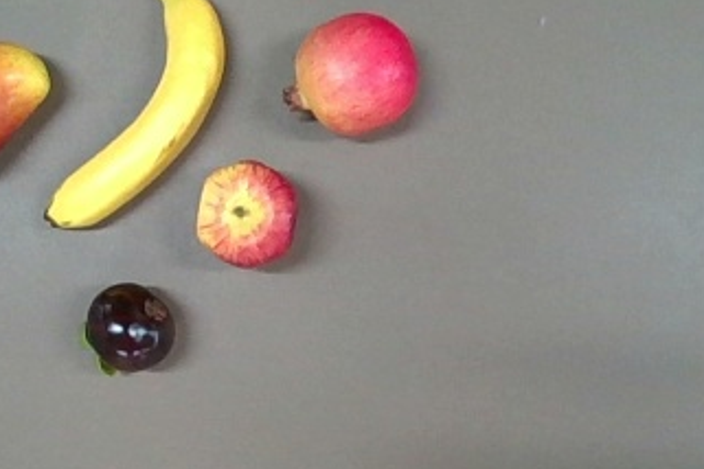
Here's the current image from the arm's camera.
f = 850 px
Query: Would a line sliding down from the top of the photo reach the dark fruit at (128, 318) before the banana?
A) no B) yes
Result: A
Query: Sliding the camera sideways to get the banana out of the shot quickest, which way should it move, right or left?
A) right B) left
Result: A
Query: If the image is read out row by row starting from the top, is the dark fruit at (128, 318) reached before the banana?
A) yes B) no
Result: B
